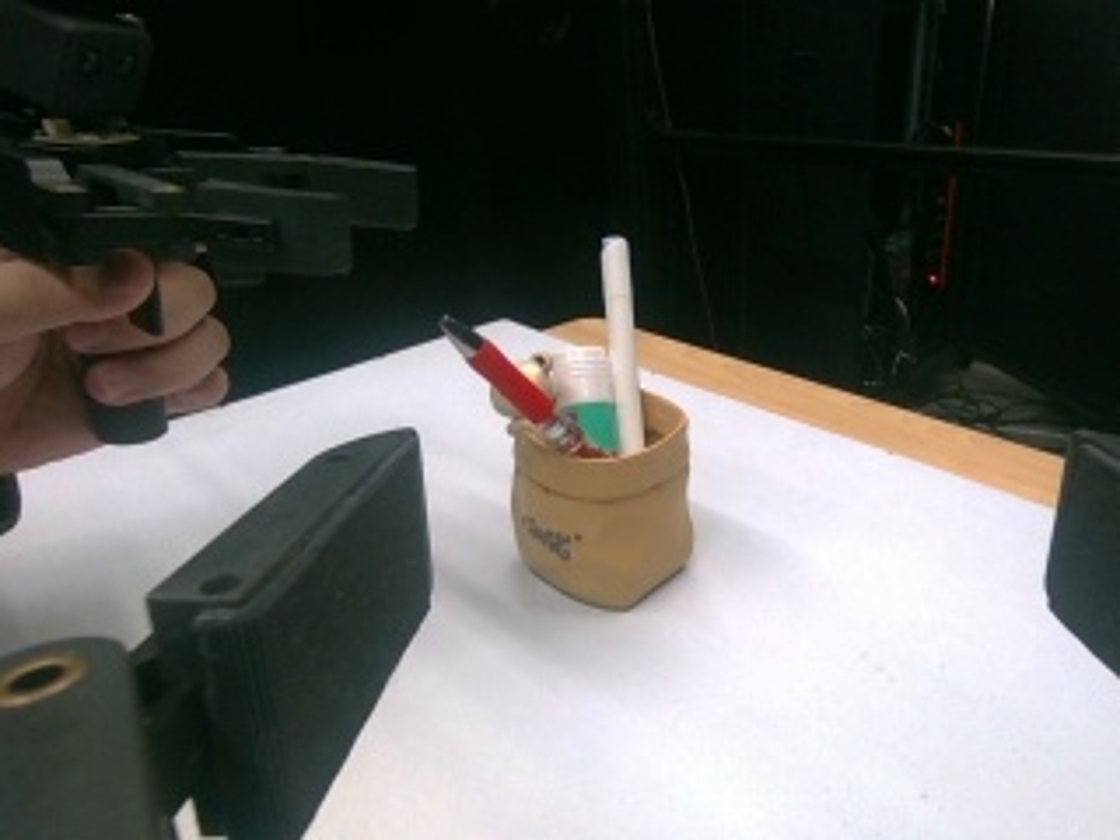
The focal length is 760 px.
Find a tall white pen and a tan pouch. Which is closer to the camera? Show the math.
Tall white pen: pixel (614, 246), depth ≈ 36.0 cm
Tan pouch: pixel (600, 509), depth ≈ 31.1 cm
Depths: 31.1 < 36.0
Closer: tan pouch
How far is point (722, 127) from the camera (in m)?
1.478
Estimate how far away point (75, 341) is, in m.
0.262
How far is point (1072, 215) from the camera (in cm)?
169.2
